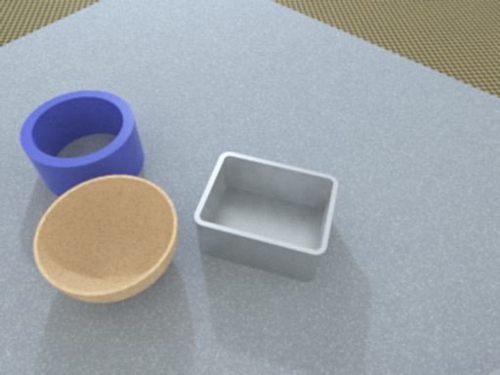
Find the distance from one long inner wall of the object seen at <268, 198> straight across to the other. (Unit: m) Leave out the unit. 0.07
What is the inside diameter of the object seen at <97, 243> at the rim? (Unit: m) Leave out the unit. 0.09
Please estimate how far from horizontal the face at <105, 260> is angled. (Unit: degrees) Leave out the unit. 0
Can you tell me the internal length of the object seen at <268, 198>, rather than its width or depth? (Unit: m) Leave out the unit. 0.09
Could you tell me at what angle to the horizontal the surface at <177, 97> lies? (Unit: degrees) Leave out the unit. 0
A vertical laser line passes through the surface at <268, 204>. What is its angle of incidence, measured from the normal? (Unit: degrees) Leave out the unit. 0
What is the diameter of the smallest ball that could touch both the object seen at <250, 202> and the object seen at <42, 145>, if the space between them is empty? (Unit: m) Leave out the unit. 0.08
